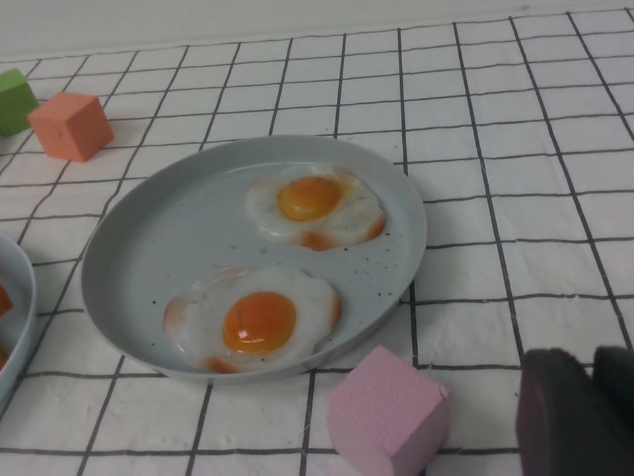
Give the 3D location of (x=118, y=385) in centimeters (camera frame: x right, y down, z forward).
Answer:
(-9.5, 7.1, 29.0)

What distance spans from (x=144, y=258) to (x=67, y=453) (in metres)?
0.119

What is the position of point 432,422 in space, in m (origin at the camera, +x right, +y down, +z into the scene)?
(0.043, 0.068, 0.220)

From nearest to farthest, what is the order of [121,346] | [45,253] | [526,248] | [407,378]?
1. [407,378]
2. [121,346]
3. [526,248]
4. [45,253]

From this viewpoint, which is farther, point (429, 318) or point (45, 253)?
point (45, 253)

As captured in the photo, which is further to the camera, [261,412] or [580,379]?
[261,412]

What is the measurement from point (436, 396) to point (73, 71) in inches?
18.83

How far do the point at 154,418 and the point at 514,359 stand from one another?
0.539ft

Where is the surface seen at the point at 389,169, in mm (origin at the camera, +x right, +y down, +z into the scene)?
(44, -41, 359)

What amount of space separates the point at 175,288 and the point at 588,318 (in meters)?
0.211

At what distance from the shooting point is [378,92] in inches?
18.05

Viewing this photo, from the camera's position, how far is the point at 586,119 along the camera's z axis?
394 millimetres

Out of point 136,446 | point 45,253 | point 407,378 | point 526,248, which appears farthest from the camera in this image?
point 45,253

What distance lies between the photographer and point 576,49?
463 mm

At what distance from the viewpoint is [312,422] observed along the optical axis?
0.847 feet

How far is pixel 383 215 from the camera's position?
0.343 m

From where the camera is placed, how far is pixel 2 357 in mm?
298

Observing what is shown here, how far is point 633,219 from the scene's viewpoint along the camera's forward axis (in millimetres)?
320

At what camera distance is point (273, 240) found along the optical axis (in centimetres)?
34.5

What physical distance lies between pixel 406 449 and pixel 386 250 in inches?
5.25

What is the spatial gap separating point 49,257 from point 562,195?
307mm

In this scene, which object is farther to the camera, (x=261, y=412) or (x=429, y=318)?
(x=429, y=318)

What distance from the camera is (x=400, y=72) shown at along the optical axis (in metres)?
0.476
